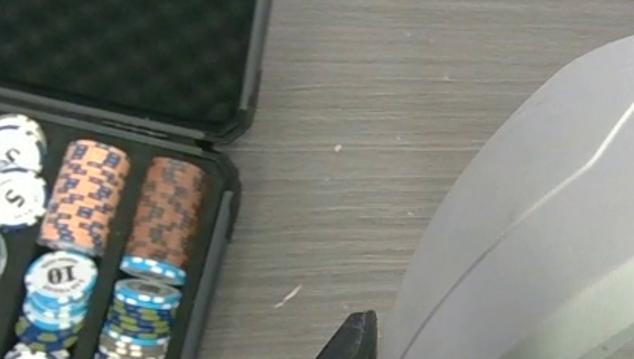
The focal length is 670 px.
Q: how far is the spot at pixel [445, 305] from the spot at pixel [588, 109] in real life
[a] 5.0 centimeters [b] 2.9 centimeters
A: [b]
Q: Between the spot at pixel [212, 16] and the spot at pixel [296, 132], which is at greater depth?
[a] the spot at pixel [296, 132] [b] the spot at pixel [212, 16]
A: [a]
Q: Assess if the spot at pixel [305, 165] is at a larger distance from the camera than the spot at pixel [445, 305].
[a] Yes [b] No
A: [a]
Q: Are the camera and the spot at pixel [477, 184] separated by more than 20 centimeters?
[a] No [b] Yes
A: [a]
